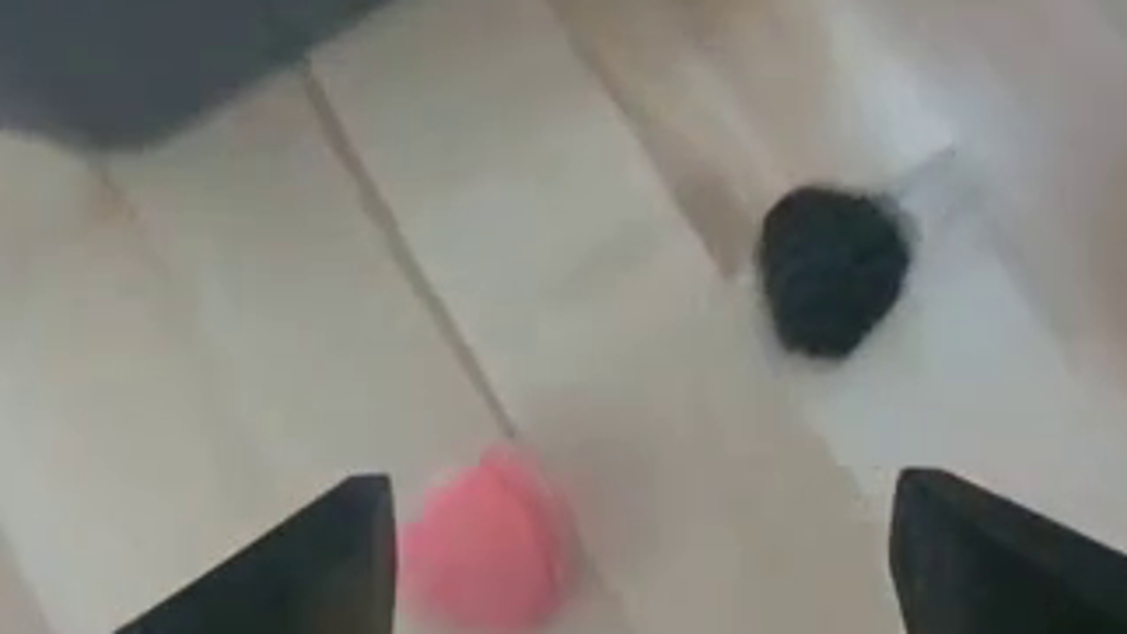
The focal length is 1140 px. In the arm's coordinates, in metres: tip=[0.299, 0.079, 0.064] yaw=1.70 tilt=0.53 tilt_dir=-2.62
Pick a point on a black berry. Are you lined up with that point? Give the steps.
Black berry: at (838, 267)
Spot straight below the gripper: (709, 490)
Offset right in the image ~ 0.021 m
Offset up in the image ~ 0.034 m
Image right, in the arm's axes = (cos(yaw), sin(yaw)) = (cos(1.70), sin(1.70)) = (-0.129, 0.992)
Image up, in the arm's axes = (-sin(yaw), cos(yaw)) = (-0.992, -0.129)
Move = offset right * image right + offset up * image up = 0.021 * (-0.129, 0.992) + 0.034 * (-0.992, -0.129) = (-0.036, 0.016) m
Target = tip + move = (0.299, 0.079) + (-0.036, 0.016) = (0.263, 0.095) m
Length of the move = sqrt((-0.036)**2 + 0.016**2) = 0.039 m
Lined up (within 0.02 m)? 0.039 >= 0.02, so no
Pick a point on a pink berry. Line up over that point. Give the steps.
Pink berry: at (481, 541)
Spot straight below the gripper: (709, 490)
Offset right in the image ~ -0.033 m
Offset up in the image ~ -0.007 m
Image right, in the arm's axes = (cos(yaw), sin(yaw)) = (cos(1.70), sin(1.70)) = (-0.129, 0.992)
Image up, in the arm's axes = (-sin(yaw), cos(yaw)) = (-0.992, -0.129)
Move = offset right * image right + offset up * image up = -0.033 * (-0.129, 0.992) + (-0.007) * (-0.992, -0.129) = (0.011, -0.032) m
Target = tip + move = (0.299, 0.079) + (0.011, -0.032) = (0.310, 0.047) m
Length of the move = sqrt(0.011**2 + (-0.032)**2) = 0.034 m
Lined up to begin with (within 0.02 m)? 0.034 >= 0.02, so no
